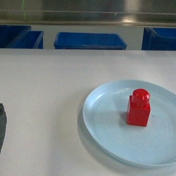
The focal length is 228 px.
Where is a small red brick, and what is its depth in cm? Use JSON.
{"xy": [138, 108], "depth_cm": 34.5}
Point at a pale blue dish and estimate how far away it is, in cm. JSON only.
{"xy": [139, 145], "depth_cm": 33.1}
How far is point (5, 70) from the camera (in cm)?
50.5
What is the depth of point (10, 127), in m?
0.362
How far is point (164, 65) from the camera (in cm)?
54.6
